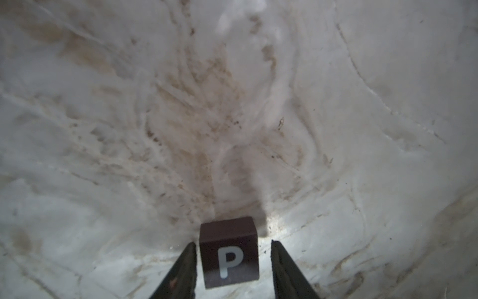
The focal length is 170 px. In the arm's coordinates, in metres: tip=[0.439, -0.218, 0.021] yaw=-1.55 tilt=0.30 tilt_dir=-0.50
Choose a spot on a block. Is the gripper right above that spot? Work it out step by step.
Block: at (228, 238)
Going straight down, the gripper lands at: (236, 250)
Offset right in the picture ≈ -0.006 m
Offset up in the picture ≈ 0.013 m
Picture right, in the arm's axes = (cos(yaw), sin(yaw)) = (cos(-1.55), sin(-1.55)) = (0.021, -1.000)
Picture up, in the arm's axes = (-sin(yaw), cos(yaw)) = (1.000, 0.021)
Move = offset right * picture right + offset up * picture up = -0.006 * (0.021, -1.000) + 0.013 * (1.000, 0.021) = (0.013, 0.006) m
Target = tip + move = (0.439, -0.218) + (0.013, 0.006) = (0.452, -0.212) m
Distance to move = sqrt(0.013^2 + 0.006^2) = 0.014 m
Lined up (within 0.02 m)? 0.014 < 0.02, so yes
